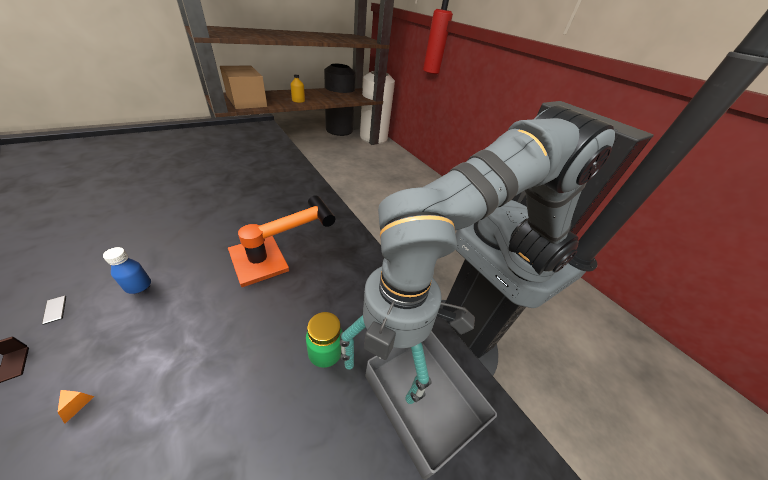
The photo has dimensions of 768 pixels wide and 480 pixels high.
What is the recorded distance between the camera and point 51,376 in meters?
0.462

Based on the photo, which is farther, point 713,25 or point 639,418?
point 713,25

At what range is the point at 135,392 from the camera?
1.508 feet

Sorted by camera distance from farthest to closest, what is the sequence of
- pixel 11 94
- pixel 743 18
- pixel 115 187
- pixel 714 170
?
pixel 11 94 > pixel 743 18 > pixel 714 170 > pixel 115 187

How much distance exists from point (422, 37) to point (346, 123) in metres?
1.172

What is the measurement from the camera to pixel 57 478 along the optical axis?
37.7 cm

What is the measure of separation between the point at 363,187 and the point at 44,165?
1926 mm

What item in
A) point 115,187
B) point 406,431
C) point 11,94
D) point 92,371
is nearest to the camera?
point 406,431

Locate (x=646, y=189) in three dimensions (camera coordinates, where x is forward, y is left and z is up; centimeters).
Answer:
(57.4, -54.1, 10.4)

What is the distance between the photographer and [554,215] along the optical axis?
1.438 ft

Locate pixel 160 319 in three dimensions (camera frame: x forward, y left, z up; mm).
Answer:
(555, 446, -159)

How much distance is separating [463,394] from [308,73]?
13.542 ft

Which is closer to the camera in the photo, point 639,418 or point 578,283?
point 639,418

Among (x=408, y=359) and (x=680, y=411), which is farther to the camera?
(x=680, y=411)

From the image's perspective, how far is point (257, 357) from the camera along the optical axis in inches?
20.61

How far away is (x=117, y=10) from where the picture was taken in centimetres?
247.4

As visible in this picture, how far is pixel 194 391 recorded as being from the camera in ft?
1.544

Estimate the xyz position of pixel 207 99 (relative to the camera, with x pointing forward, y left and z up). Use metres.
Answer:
(2.431, 1.541, 1.227)

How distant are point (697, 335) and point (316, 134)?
358.2 cm

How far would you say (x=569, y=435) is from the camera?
1.256 meters

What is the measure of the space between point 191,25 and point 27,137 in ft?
4.629

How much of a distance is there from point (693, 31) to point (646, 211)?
43.95 inches

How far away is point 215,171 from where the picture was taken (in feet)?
3.164
